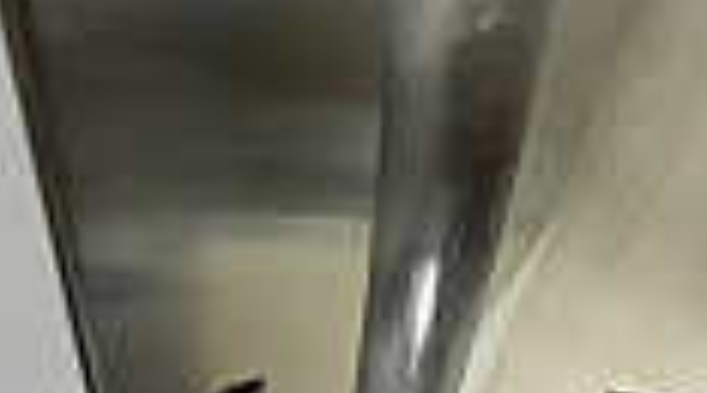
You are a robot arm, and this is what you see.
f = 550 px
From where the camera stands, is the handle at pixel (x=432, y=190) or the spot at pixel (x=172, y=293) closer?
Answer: The handle at pixel (x=432, y=190).
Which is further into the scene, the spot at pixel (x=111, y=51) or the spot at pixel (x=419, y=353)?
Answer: The spot at pixel (x=419, y=353).
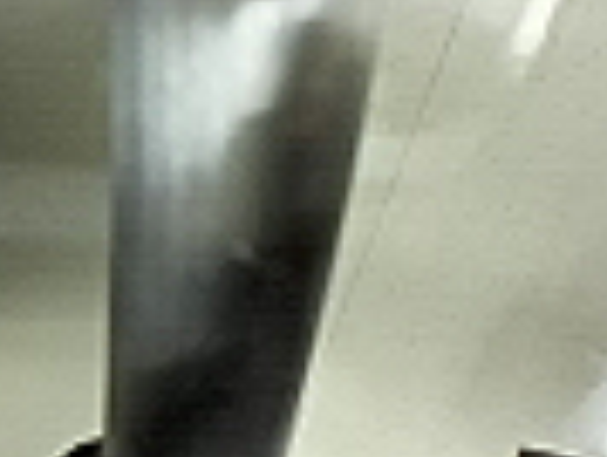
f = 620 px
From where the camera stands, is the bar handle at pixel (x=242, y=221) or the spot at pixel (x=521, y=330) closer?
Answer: The bar handle at pixel (x=242, y=221).
